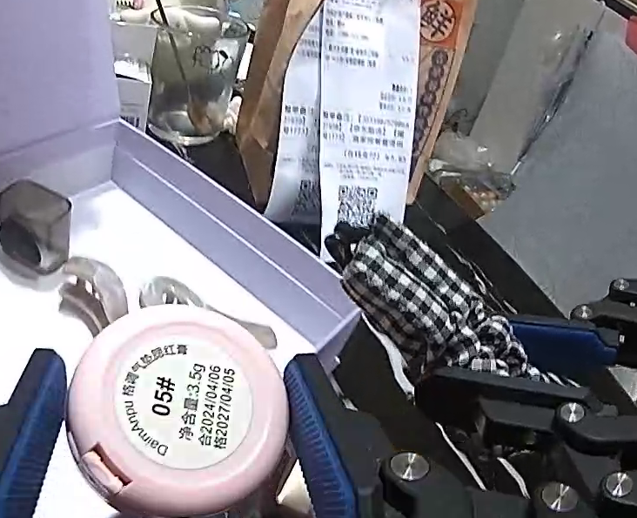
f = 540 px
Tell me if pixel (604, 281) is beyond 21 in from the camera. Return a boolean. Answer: true
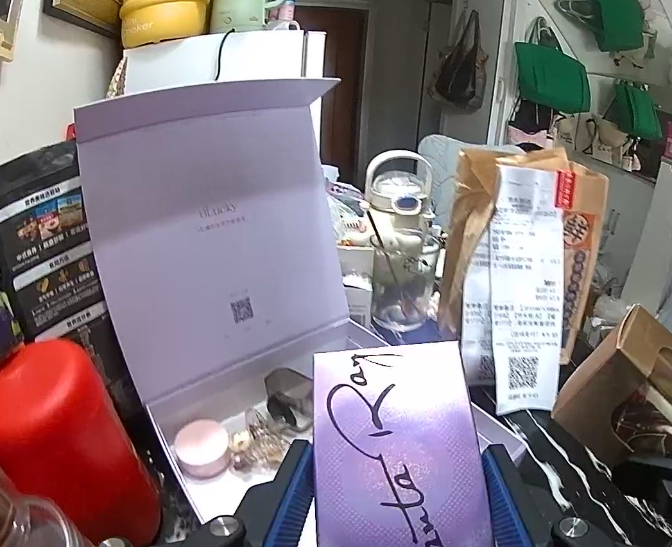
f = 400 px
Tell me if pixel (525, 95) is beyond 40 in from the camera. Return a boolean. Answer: true
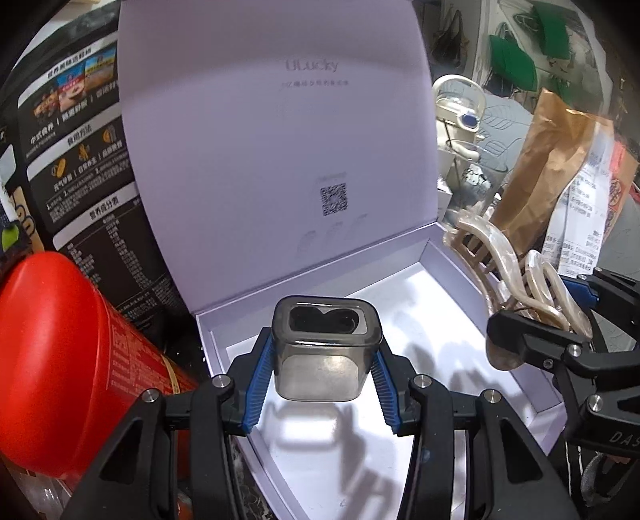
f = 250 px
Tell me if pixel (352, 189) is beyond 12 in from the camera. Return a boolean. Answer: false
